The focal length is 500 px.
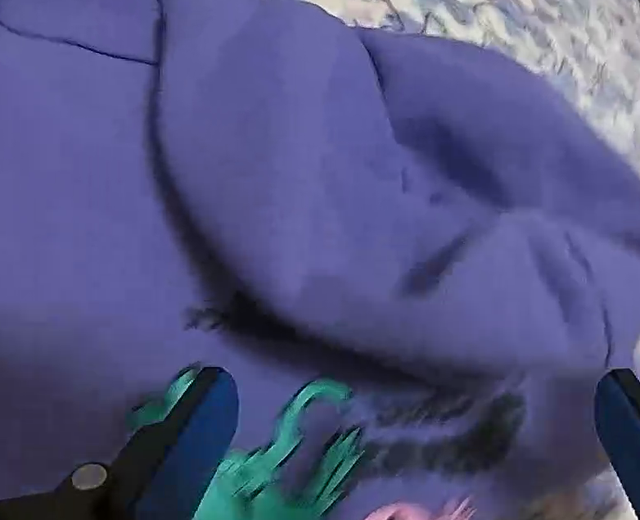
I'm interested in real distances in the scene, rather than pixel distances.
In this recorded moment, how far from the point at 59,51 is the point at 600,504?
0.442 m

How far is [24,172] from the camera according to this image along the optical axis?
6.88 inches

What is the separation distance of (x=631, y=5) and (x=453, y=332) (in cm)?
96.0

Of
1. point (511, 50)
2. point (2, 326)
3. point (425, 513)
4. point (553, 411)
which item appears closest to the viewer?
point (2, 326)

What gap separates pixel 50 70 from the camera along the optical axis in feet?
0.651

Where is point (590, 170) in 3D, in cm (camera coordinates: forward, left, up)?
(23.2, -13.9, 4.6)

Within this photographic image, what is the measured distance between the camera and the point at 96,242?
0.185m

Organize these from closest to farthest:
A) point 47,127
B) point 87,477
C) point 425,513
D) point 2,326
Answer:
point 87,477 < point 2,326 < point 47,127 < point 425,513

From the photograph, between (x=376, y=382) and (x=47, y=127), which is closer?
(x=47, y=127)

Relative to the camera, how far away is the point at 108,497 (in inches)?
2.98

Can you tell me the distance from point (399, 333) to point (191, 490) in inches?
3.99

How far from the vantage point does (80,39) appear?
213 millimetres

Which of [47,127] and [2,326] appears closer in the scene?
[2,326]

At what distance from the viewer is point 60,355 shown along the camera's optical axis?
17.2 cm

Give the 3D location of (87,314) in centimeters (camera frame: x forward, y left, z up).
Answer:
(18.0, 9.1, -2.1)

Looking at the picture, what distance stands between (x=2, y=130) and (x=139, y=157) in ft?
0.210

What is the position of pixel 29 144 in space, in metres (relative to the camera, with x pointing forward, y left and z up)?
(0.181, 0.122, 0.045)

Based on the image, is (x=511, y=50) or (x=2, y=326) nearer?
(x=2, y=326)

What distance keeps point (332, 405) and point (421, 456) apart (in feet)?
0.169

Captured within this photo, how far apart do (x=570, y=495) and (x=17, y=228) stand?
1.160ft

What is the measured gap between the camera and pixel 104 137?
0.201m

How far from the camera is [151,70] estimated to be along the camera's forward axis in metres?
0.222

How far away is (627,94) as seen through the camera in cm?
59.1
